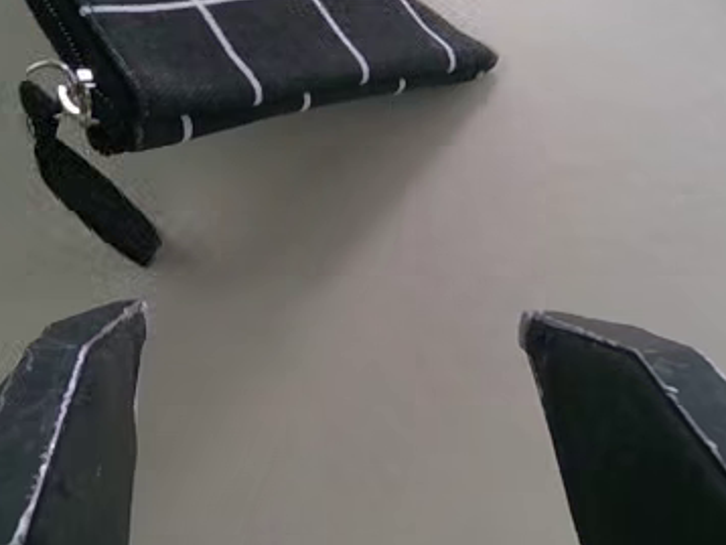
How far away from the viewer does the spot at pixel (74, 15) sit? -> Somewhere near 139 millimeters.
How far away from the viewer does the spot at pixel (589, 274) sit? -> Somewhere near 192 millimeters.
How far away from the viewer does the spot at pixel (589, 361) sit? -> Somewhere near 88 millimeters.
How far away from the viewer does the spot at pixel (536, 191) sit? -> Somewhere near 204 millimeters.
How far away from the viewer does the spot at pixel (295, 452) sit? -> Somewhere near 169 millimeters.
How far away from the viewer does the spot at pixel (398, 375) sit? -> Somewhere near 180 millimeters.
